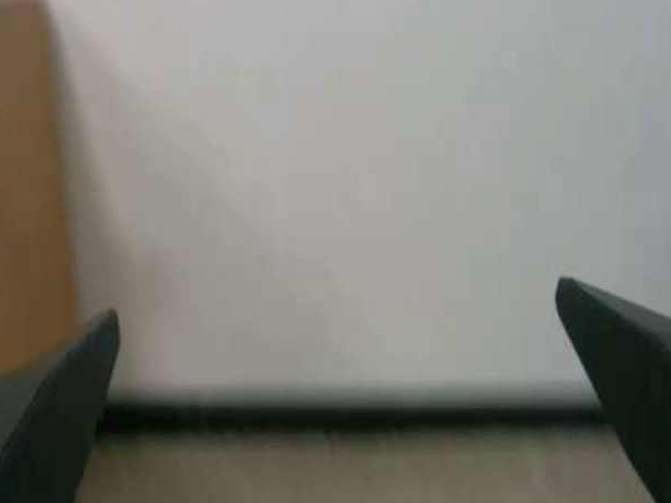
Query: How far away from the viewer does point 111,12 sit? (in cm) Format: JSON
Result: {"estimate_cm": 57.5}
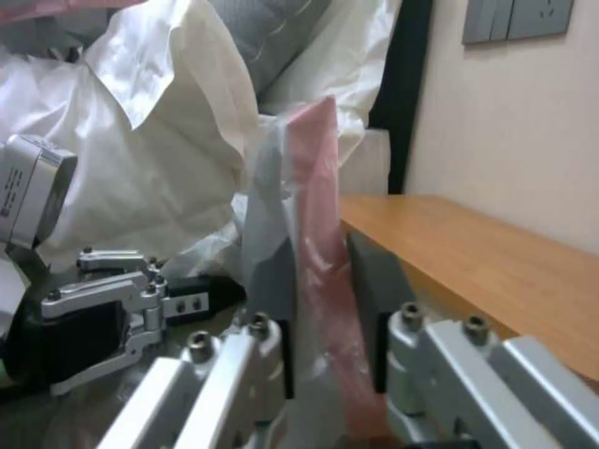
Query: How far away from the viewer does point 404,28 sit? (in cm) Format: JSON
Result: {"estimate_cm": 65.8}
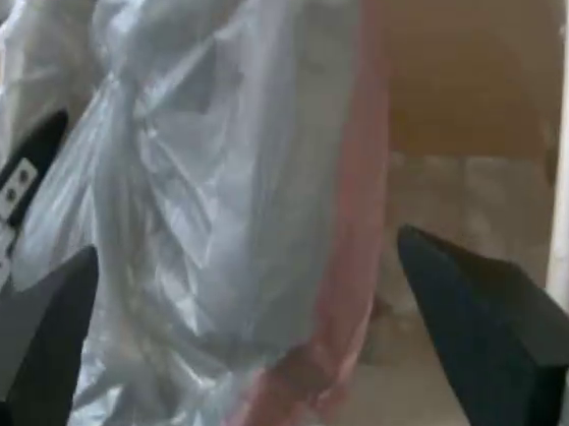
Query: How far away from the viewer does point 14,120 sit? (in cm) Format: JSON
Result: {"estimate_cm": 25.2}
